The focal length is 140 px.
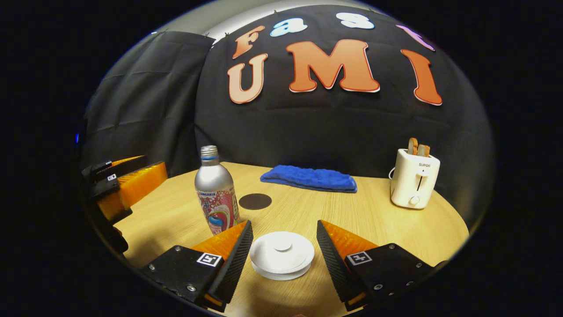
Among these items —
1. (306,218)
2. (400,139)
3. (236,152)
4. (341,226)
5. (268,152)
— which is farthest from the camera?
(236,152)

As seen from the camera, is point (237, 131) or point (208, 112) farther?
point (208, 112)

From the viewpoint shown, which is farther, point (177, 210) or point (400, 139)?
point (400, 139)

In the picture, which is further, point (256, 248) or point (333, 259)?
point (256, 248)

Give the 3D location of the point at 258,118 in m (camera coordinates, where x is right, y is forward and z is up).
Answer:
(-0.123, 0.681, 0.253)

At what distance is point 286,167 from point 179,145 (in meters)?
0.805

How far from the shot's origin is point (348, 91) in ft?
1.445

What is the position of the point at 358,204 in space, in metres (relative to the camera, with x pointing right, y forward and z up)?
(0.214, 0.345, -0.137)

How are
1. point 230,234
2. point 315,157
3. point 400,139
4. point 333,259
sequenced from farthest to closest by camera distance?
point 315,157, point 400,139, point 230,234, point 333,259

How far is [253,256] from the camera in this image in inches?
5.04

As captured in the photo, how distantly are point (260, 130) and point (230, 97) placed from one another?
0.337 meters

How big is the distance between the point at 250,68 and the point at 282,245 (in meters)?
0.866

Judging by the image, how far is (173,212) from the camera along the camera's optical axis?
294mm

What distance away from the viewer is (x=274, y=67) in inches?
21.65

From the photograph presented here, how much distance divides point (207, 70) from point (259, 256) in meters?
1.319

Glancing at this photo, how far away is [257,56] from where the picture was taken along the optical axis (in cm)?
57.2

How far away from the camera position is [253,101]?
66.7 centimetres

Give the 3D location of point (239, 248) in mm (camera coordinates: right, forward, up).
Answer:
(-36, 92, -80)

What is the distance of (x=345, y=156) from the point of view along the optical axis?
0.541 metres

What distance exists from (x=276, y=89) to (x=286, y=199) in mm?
547

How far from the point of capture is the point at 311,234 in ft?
0.803

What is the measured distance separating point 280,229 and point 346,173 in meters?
0.424

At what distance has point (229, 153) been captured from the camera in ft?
2.884
